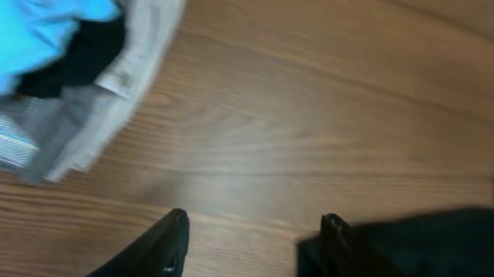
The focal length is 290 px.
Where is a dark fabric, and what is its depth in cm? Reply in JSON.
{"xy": [97, 42], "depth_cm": 23.5}
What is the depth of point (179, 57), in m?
0.350
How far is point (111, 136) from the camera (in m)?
0.309
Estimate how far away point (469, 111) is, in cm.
48.7
